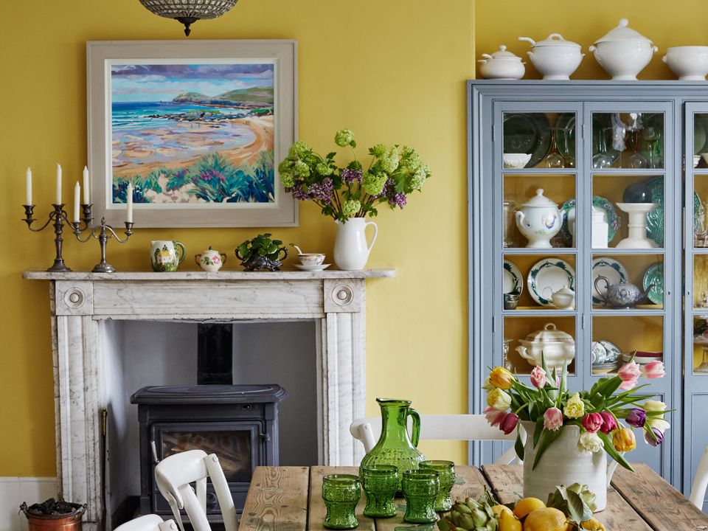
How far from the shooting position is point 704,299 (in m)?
4.01

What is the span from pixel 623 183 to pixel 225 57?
1843 mm

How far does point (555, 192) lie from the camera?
3967mm

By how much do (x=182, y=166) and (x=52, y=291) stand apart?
0.77 m

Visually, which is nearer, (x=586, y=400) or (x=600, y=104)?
(x=586, y=400)

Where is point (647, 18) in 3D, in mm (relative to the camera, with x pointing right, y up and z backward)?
(1390, 1170, -4197)

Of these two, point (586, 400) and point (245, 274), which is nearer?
point (586, 400)

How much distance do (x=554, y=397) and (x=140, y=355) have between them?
108 inches

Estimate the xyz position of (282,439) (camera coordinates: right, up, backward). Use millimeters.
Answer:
(-351, -852, -4357)

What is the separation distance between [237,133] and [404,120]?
2.40ft

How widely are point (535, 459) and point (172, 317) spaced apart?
7.21ft

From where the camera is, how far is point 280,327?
431 centimetres

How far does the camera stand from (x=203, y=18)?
2.35 m

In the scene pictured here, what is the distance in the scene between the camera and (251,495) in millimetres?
2305

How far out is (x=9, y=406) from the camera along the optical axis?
13.1ft

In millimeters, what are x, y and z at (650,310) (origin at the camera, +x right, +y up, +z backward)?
(1323, -203, -3965)

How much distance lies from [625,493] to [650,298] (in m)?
1.89

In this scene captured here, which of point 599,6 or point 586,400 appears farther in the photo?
point 599,6

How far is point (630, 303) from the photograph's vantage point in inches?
157

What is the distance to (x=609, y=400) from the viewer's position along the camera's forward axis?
199 centimetres

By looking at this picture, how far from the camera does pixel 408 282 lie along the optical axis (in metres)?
3.95
